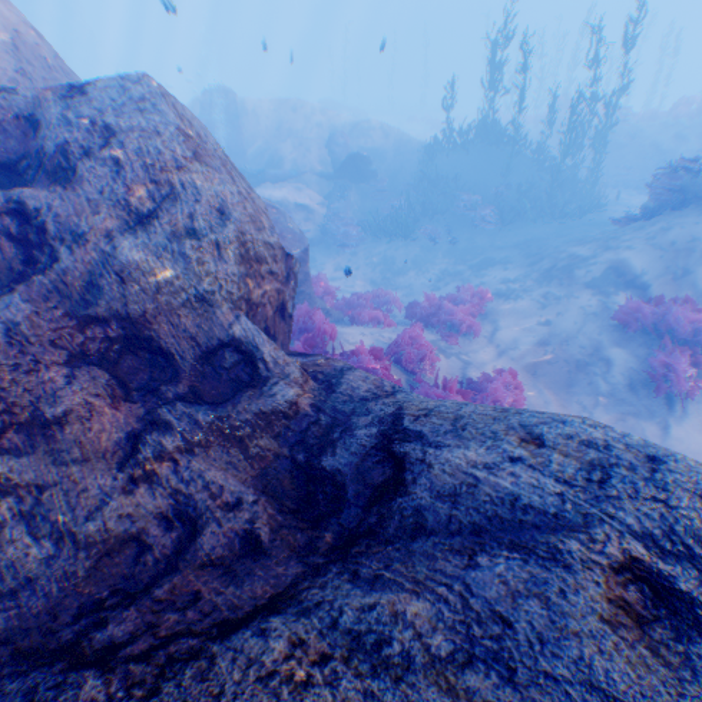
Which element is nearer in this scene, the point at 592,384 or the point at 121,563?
the point at 121,563

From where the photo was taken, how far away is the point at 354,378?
16.7 feet

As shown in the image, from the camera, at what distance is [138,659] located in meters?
2.47

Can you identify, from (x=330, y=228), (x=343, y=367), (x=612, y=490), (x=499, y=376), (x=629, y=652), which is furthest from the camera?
(x=330, y=228)

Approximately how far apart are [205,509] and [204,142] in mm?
4584

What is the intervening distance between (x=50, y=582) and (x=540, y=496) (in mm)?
3406

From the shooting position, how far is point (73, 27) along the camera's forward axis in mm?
54786

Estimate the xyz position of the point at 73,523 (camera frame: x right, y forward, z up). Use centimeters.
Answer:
(-204, 349, -130)

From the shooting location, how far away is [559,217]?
1930cm

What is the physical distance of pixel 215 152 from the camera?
6236mm

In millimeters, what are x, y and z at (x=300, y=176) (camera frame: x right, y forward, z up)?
(-2221, 22295, 7923)

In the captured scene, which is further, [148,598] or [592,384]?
[592,384]

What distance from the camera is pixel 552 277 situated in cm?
1359

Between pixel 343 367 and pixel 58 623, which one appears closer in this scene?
pixel 58 623

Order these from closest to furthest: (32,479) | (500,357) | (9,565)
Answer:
(9,565) < (32,479) < (500,357)

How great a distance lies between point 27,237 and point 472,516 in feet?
15.4

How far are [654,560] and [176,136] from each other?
589 centimetres

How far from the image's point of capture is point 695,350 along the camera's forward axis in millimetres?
9165

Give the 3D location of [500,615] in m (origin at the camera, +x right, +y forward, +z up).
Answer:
(0.87, 2.47, -1.54)

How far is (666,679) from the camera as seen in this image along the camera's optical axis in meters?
2.08

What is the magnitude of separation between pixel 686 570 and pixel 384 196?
73.0ft

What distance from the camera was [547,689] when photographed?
7.02ft

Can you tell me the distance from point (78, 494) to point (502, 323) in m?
10.9
